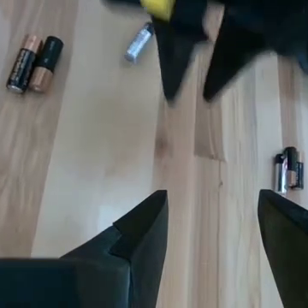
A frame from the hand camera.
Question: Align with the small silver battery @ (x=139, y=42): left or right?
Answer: left

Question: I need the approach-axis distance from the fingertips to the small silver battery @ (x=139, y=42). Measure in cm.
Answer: approximately 20.2 cm

